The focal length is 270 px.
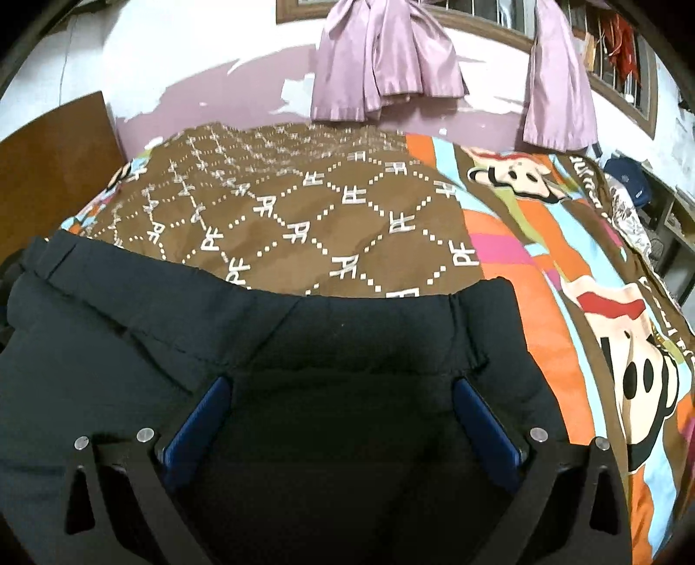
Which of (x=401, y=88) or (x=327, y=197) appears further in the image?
(x=401, y=88)

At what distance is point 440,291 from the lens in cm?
18.8

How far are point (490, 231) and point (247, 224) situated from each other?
0.258 metres

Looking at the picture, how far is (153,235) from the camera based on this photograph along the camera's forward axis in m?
0.278

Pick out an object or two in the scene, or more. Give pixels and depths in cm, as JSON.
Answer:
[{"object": "bedspread", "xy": [565, 283], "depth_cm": 23.6}]

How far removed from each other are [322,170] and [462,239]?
208 millimetres

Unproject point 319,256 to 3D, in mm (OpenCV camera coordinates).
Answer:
(-22, -41, 237)

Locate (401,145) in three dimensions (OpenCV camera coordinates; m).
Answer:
(0.139, -0.374, 0.549)

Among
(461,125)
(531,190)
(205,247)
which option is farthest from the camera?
(461,125)

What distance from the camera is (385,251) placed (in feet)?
0.740

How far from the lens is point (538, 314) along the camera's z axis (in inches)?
6.43

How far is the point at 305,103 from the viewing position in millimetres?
727

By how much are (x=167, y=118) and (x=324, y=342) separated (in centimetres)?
121.9

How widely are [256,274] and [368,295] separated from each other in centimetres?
10.5

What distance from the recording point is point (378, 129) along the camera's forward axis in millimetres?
613

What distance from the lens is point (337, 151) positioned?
0.369 m

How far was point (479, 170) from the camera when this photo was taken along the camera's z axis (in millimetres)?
568

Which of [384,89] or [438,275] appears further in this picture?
[384,89]
